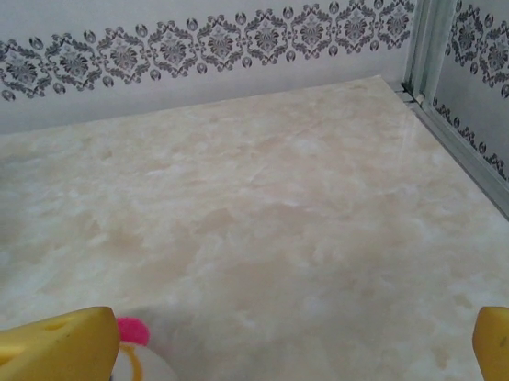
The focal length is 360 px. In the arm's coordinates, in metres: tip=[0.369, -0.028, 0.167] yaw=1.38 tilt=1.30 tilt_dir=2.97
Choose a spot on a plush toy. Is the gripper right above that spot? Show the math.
Plush toy: at (152, 378)
Going straight down, the gripper lands: below the picture
Offset right in the picture ≈ -0.079 m
Offset up in the picture ≈ 0.028 m
Picture right, in the arm's axes = (cos(yaw), sin(yaw)) = (cos(1.38), sin(1.38)) = (0.190, 0.982)
Picture up, in the arm's axes = (-sin(yaw), cos(yaw)) = (-0.982, 0.190)
Move = offset right · picture right + offset up · picture up = -0.079 · (0.190, 0.982) + 0.028 · (-0.982, 0.190) = (-0.043, -0.072) m
Target = tip + move = (0.369, -0.028) + (-0.043, -0.072) = (0.326, -0.100) m
Distance to move = √((-0.043)² + (-0.072)²) = 0.084 m
Lined up (within 0.02 m)? 0.084 ≥ 0.02, so no
